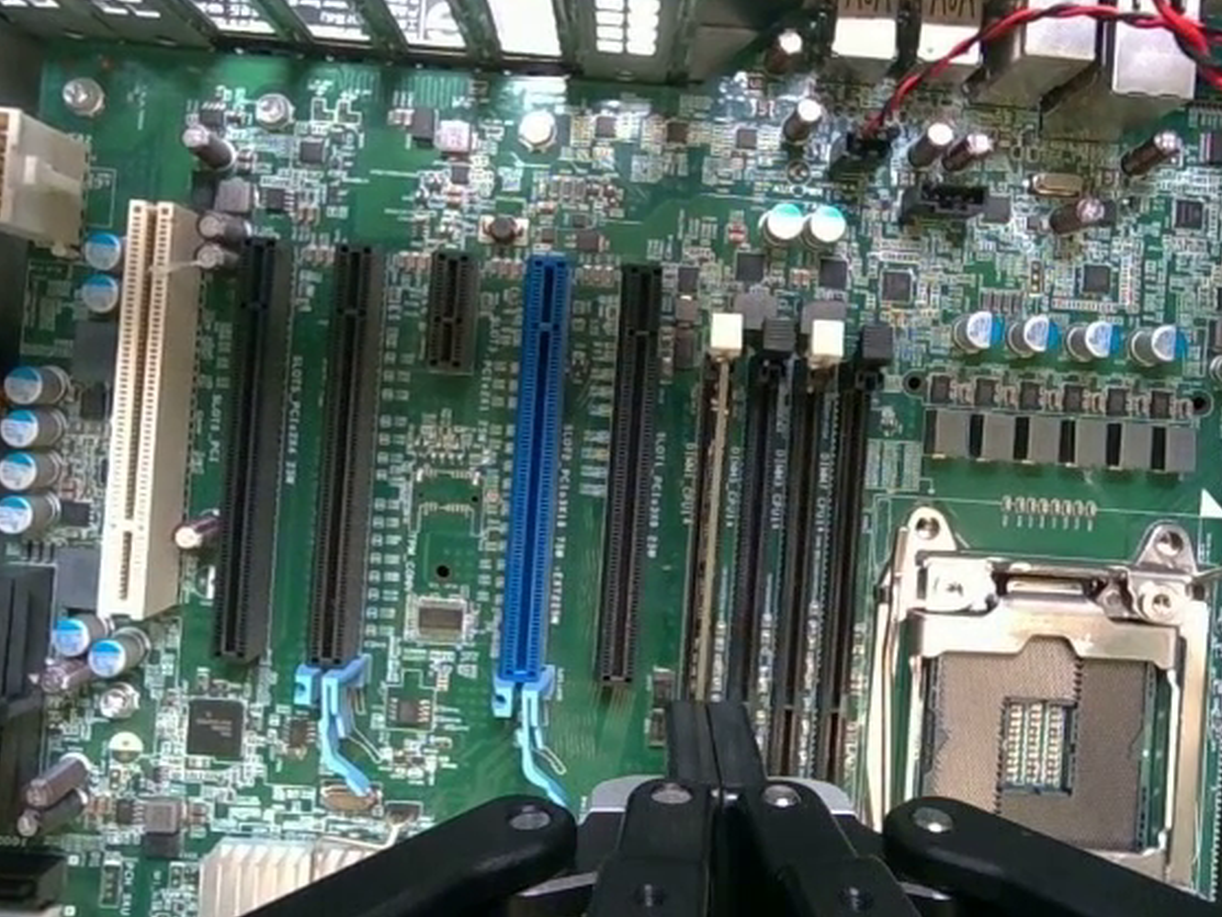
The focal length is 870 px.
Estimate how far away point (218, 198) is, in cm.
19.0
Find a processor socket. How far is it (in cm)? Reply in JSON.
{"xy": [1038, 714], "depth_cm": 19.3}
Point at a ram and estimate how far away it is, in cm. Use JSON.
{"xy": [703, 545], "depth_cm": 19.3}
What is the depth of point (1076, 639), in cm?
19.2
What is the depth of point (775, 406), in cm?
19.2
